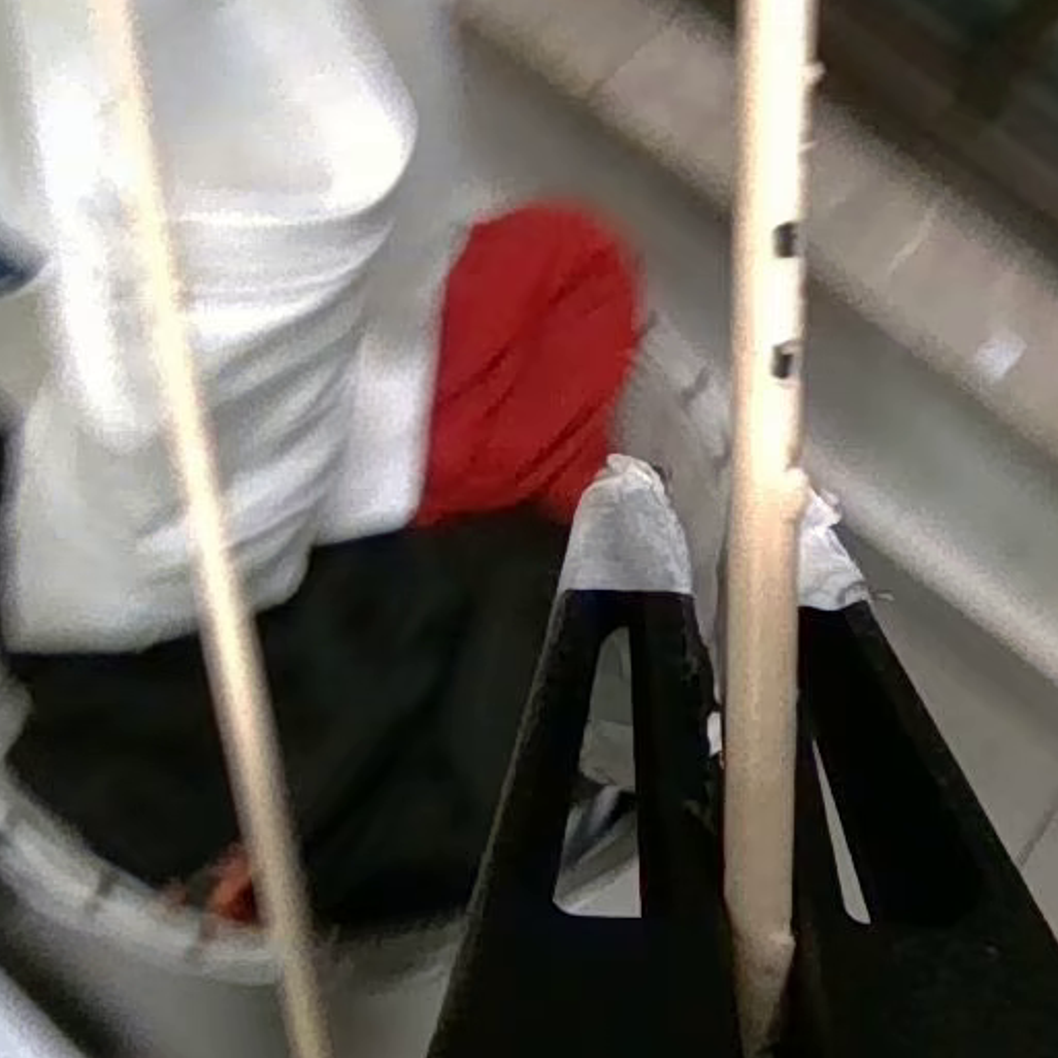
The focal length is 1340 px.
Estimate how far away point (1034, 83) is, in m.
0.736
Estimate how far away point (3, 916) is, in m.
0.773
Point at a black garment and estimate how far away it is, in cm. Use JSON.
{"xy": [403, 644], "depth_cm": 57.6}
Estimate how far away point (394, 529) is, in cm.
59.1
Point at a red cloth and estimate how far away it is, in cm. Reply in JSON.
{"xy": [541, 289], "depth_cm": 58.3}
